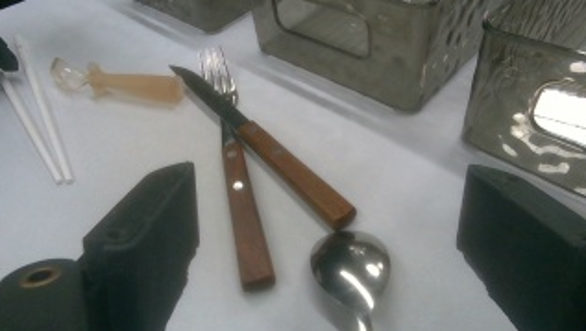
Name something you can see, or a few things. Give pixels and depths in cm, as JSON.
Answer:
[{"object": "fork", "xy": [233, 189], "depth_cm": 22.5}, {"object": "wooden-handled knife", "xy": [270, 148], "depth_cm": 24.3}, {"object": "metal spoon", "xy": [354, 272], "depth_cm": 18.3}]

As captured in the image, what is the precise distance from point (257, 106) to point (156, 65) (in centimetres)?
11.5

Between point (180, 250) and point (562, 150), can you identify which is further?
point (562, 150)

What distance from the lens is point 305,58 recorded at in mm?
301

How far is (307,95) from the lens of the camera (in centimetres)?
29.2

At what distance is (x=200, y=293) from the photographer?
0.196 meters

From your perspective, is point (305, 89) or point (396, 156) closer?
point (396, 156)

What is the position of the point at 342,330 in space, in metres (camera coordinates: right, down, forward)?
(0.022, 0.072, 0.177)

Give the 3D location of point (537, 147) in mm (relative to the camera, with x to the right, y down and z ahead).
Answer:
(126, -10, 207)

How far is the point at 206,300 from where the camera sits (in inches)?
7.61

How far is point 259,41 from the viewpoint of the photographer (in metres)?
0.331

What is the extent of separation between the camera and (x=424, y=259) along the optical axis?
0.641 feet

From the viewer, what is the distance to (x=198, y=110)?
0.296 m

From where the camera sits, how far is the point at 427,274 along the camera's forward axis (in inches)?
7.47

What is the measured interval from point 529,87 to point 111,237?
0.195m

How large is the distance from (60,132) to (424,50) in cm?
26.1

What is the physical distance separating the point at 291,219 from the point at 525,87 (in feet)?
0.439

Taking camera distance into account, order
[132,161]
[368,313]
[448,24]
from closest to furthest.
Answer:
[368,313], [448,24], [132,161]
